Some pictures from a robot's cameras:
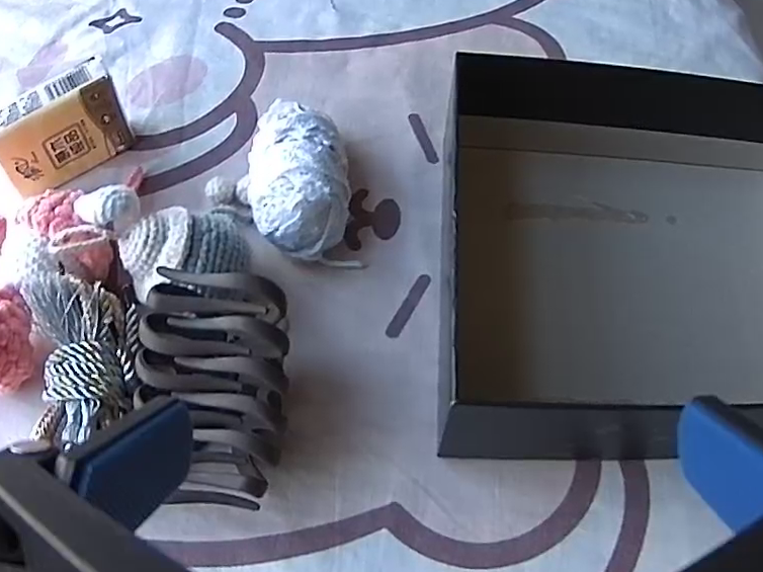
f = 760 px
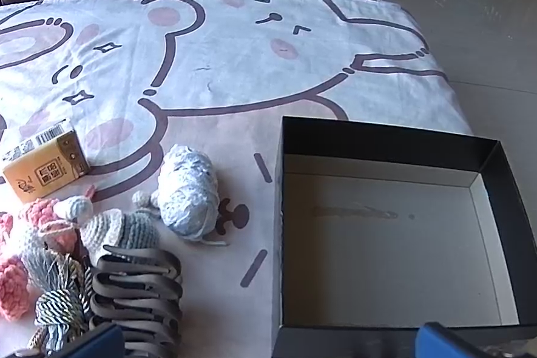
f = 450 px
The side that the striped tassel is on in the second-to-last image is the left.
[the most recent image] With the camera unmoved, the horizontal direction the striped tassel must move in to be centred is right.
